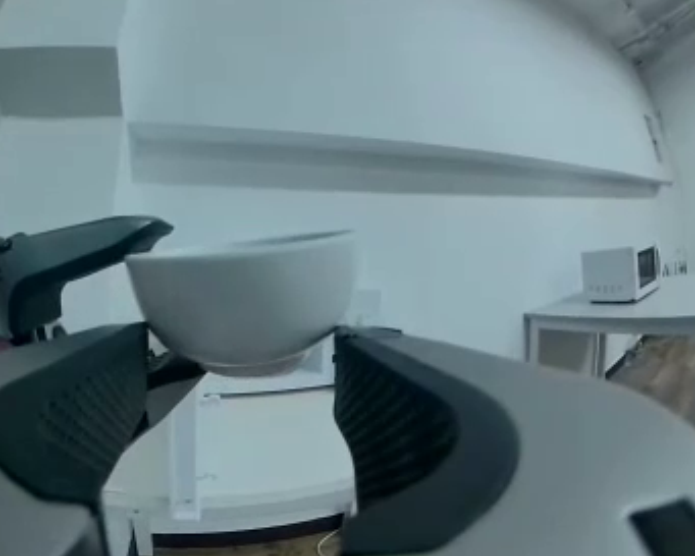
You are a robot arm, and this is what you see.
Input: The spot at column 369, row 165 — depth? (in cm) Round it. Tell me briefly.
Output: Looks like 114 cm.
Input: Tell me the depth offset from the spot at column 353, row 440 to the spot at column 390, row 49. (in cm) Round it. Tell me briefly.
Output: by 91 cm
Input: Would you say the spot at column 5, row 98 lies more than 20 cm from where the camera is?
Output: yes
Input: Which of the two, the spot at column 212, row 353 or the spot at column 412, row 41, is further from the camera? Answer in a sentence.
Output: The farther one is the spot at column 412, row 41.
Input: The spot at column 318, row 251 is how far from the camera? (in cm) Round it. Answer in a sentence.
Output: It's about 9 cm away.
